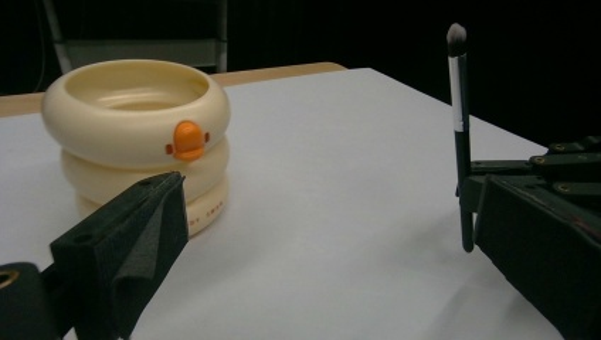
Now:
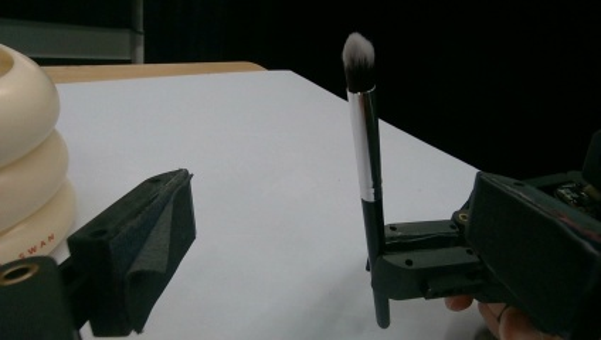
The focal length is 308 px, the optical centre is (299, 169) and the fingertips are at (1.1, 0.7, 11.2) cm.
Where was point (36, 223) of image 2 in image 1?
[211, 194]
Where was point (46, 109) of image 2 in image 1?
[226, 115]
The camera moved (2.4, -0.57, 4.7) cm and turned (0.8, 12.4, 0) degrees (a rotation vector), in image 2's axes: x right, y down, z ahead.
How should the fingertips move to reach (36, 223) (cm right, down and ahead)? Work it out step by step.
Match in image 1: (211, 194)
Lens distortion: small
Corrected for the turn = (211, 194) rotated by (-0.8, -12.4, 0) degrees = (133, 201)
Disparity in x = 133 − 36 = 97 px
Pixels from centre = 133 − 299 = -166 px
Depth = (focal length × move right − pixels from centre × move ahead) ÷ disparity = (308 × 2.4 − (-166) × 4.7) ÷ 97 = (739.2 − (-780.2)) ÷ 97 = 1519.4 ÷ 97 = 15.7 cm
Right of the camera ≈ -13.6 cm
Down from the camera ≈ 2.8 cm
Offset = (right, down, depth) − fingertips = (-13.6, 2.8, 15.7) − (1.1, 0.7, 11.2) = (-14.7, 2.1, 4.5) cm
Is that point where the fingertips would close? no
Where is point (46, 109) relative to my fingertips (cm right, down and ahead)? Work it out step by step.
Match in image 1: (226, 115)
Lens distortion: small
Corrected for the turn = (226, 115) rotated by (-0.8, -12.4, 0) degrees = (151, 115)
Disparity in x = 151 − 46 = 105 px
Pixels from centre = 151 − 299 = -148 px
Depth = (focal length × move right − pixels from centre × move ahead) ÷ disparity = (308 × 2.4 − (-148) × 4.7) ÷ 105 = (739.2 − (-695.6)) ÷ 105 = 1434.8 ÷ 105 = 13.7 cm
Right of the camera = (x − centre x) × depth ÷ focal length = (46 − 299) × 13.7 ÷ 308 = -11.3 cm
Down from the camera = (y − centre y) × depth ÷ focal length = (109 − 169) × 13.7 ÷ 308 = -2.7 cm
Offset = (right, down, depth) − fingertips = (-11.3, -2.7, 13.7) − (1.1, 0.7, 11.2) = (-12.4, -3.4, 2.5) cm
Is that point where the fingertips would close? no
